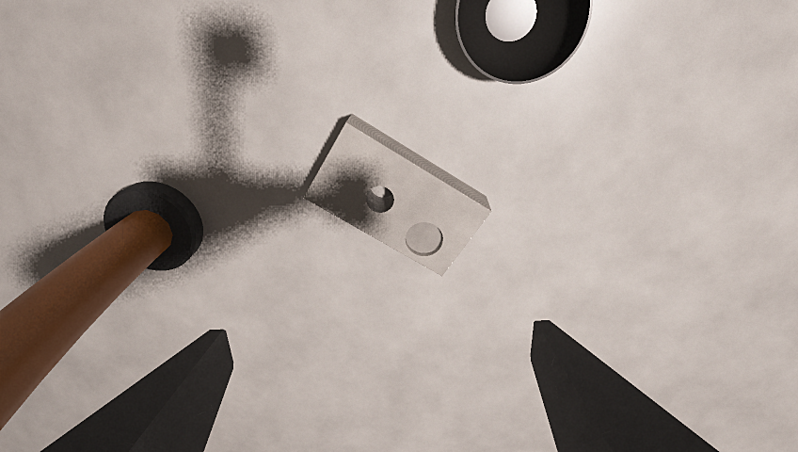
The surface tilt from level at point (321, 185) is 0°.
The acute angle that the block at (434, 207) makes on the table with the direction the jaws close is 34°.
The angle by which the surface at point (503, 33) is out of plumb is 90°.
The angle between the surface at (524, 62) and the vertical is 37°.
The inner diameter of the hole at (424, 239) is 1.3 inches.
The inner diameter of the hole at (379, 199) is 1.0 inches.
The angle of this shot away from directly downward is 24°.
